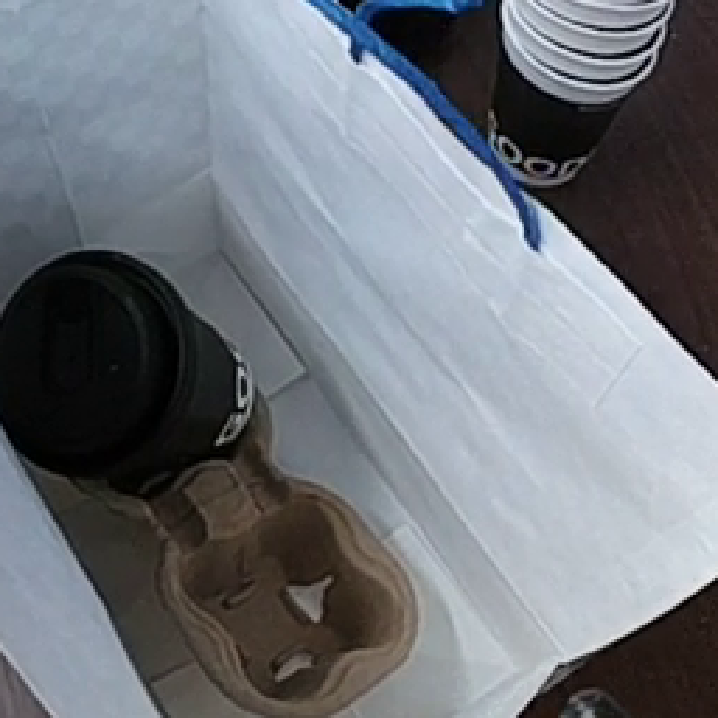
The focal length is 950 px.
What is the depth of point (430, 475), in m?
0.404
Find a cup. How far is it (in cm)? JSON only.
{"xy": [116, 385], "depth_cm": 34.2}
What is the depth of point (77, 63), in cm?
35.3
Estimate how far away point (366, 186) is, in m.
0.308
